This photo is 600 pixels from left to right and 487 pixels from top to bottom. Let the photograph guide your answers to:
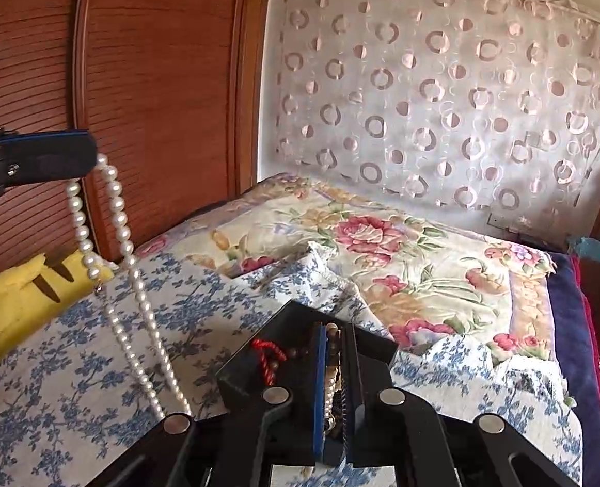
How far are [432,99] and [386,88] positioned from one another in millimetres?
303

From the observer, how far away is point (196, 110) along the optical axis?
3.638 ft

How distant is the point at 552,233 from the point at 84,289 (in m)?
2.321

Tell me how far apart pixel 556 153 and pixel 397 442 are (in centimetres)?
209.2

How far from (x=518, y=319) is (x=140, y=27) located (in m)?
1.484

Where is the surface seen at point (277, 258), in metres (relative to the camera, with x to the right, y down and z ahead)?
(-0.073, 0.049, 1.026)

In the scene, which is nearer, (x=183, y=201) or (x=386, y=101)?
(x=183, y=201)

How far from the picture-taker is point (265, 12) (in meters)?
1.869

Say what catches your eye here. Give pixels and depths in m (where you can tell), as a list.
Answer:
- tan wooden-bead strand (331,384)
- reddish louvred wardrobe (127,78): 0.788 m

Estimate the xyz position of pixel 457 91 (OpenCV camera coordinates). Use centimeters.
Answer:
(92.0, -93.4, 159.1)

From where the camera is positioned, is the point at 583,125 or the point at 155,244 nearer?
the point at 155,244

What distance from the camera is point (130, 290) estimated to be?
17.00 inches

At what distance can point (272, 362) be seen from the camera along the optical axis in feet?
1.041

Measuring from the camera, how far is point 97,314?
1.246 ft

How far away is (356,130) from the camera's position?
6.608ft

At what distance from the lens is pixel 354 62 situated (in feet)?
5.939

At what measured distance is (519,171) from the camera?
1581 millimetres

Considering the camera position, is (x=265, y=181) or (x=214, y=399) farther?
(x=265, y=181)
